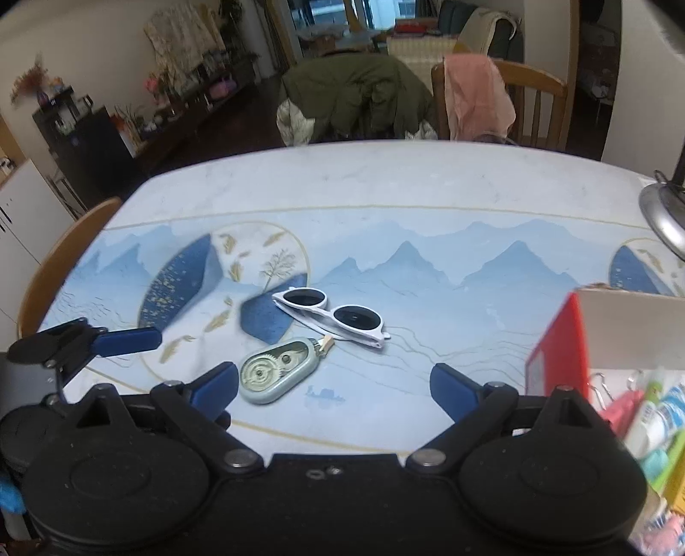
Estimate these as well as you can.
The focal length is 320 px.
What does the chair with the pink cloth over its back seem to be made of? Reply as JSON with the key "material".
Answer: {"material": "wood"}
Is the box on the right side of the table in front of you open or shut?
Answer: The box is open, with its contents showing.
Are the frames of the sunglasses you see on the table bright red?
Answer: No, they're white.
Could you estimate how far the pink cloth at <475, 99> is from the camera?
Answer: about 80.3 cm
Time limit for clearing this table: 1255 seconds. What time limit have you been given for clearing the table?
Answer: I have a limit of 1255 seconds to clear the table.
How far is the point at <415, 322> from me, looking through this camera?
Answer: about 29.6 cm
